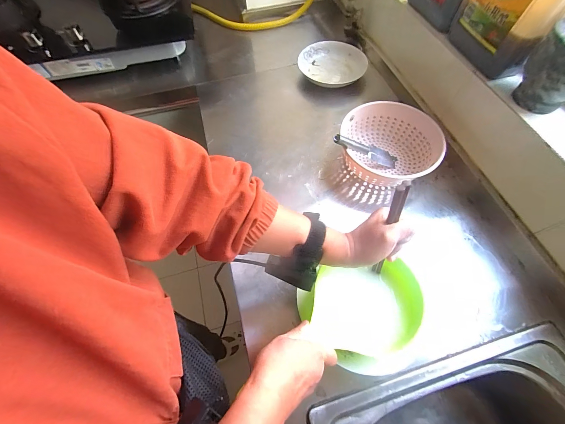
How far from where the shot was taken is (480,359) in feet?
1.289

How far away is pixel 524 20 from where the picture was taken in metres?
0.396

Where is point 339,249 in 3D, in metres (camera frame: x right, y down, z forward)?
(0.068, 0.045, 0.304)

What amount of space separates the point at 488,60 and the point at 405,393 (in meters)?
0.591

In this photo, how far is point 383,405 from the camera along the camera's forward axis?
38.5 cm

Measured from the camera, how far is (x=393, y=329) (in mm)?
358

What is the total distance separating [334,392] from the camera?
0.384 meters

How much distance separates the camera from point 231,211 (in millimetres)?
254

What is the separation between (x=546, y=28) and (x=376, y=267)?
0.456m

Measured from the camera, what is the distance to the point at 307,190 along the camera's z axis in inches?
21.77

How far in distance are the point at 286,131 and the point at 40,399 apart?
59.8 cm

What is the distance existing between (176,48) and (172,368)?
81.8 cm

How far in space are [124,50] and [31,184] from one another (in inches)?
29.29

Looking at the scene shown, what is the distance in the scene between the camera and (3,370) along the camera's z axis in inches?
5.50

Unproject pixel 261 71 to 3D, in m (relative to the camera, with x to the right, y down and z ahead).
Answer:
(-0.062, -0.423, 0.757)

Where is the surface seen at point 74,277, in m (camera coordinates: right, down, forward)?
(-0.129, 0.041, 0.156)

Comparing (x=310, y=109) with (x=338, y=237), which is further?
(x=310, y=109)

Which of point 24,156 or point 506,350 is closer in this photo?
point 24,156

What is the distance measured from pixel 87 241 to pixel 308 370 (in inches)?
9.44

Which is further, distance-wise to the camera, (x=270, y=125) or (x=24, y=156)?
(x=270, y=125)

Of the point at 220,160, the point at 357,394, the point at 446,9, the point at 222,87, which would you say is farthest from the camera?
the point at 222,87

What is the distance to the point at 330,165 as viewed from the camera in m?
0.587

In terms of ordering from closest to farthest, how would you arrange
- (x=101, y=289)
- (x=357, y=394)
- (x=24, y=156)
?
(x=24, y=156) → (x=101, y=289) → (x=357, y=394)
